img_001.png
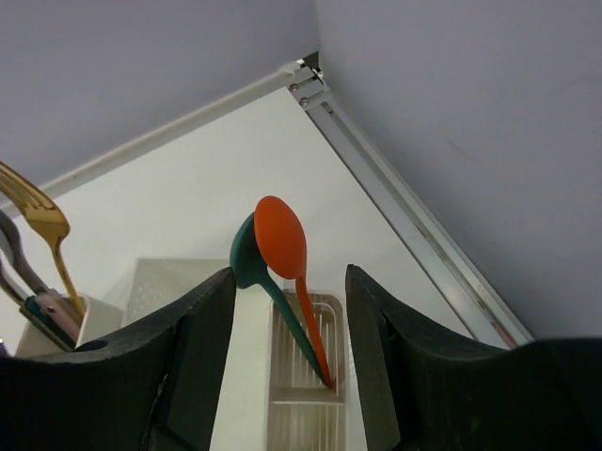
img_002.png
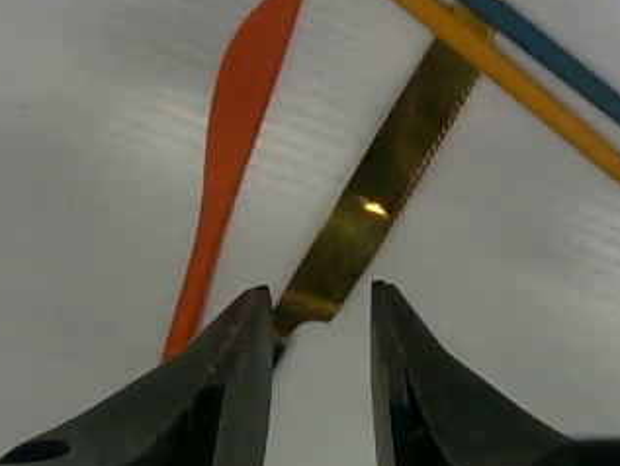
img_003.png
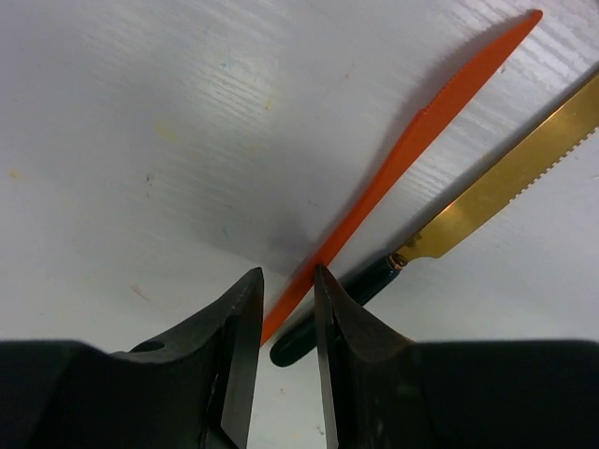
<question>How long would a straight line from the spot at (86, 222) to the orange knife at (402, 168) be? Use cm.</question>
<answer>13.3</answer>
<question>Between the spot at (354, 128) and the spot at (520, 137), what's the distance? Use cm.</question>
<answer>5.3</answer>
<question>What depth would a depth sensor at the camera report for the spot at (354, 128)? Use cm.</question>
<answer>12.1</answer>
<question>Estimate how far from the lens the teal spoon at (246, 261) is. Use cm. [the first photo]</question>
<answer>18.4</answer>
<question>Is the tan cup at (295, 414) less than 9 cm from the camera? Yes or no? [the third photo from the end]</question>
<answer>No.</answer>
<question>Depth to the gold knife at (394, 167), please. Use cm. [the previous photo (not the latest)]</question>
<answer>19.7</answer>
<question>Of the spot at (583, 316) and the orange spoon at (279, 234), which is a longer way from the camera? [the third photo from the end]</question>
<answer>spot at (583, 316)</answer>
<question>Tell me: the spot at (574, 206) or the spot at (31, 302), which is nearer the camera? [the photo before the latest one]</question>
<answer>spot at (574, 206)</answer>
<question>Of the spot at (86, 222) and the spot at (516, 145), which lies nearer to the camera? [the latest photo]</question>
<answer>spot at (516, 145)</answer>
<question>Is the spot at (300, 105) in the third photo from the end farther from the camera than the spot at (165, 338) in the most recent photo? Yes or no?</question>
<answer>Yes.</answer>
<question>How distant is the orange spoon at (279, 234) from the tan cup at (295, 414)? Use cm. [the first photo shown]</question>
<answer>10.6</answer>
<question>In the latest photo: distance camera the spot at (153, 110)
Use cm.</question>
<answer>12.6</answer>
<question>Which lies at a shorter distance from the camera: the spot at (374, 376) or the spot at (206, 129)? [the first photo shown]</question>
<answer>spot at (374, 376)</answer>
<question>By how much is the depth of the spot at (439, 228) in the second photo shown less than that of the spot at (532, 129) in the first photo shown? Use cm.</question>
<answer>5.2</answer>
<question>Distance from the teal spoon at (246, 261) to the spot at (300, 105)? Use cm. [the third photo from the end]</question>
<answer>33.9</answer>
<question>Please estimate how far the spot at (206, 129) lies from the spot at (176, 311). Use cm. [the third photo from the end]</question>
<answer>40.9</answer>
